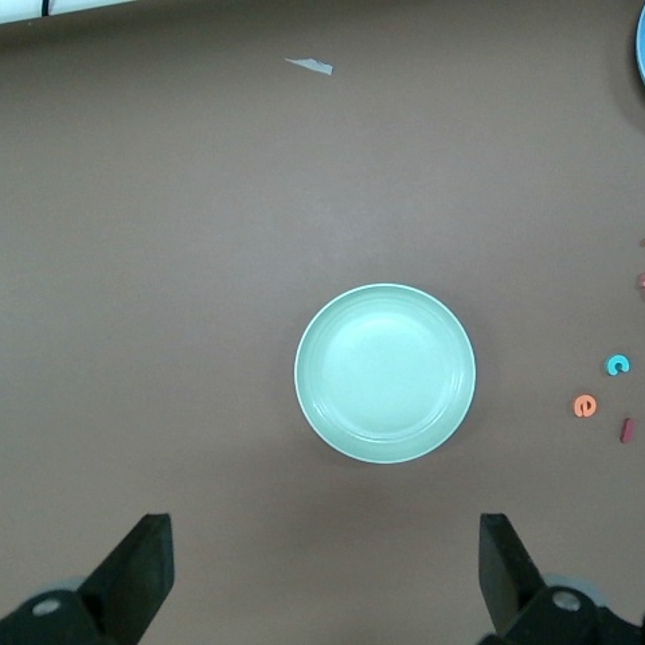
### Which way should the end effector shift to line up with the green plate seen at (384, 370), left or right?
Right

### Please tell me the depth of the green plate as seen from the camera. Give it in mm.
587 mm

